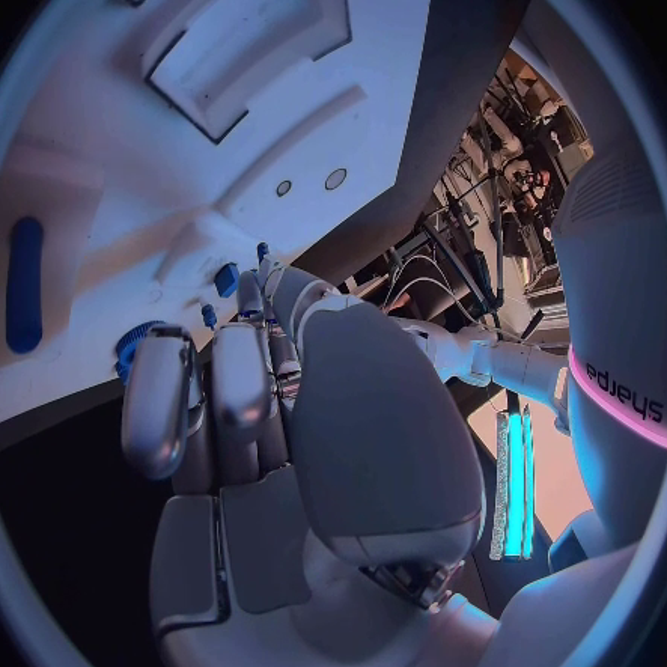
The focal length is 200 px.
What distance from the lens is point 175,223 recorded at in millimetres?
94

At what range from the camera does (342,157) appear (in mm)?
138

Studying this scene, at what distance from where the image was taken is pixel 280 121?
85 mm

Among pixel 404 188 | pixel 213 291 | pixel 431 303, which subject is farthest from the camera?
pixel 431 303

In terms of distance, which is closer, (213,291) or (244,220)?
(244,220)

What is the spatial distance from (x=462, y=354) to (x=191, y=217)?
47.0cm

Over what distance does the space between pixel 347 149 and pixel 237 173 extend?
0.09 metres

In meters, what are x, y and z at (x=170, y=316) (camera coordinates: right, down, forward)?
(-0.170, -0.016, 0.170)

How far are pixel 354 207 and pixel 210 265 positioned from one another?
0.577 feet

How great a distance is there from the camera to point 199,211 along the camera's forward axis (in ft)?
0.33

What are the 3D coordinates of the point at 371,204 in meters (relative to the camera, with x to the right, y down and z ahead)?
(0.054, -0.147, 0.264)

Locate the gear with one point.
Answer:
(136, 342)

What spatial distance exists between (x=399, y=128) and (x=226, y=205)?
6.06 inches

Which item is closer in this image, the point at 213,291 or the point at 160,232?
the point at 160,232

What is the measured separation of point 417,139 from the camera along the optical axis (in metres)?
0.17

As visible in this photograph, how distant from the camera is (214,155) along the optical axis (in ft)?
0.26

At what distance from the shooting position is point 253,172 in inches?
4.12

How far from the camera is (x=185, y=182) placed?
0.08m
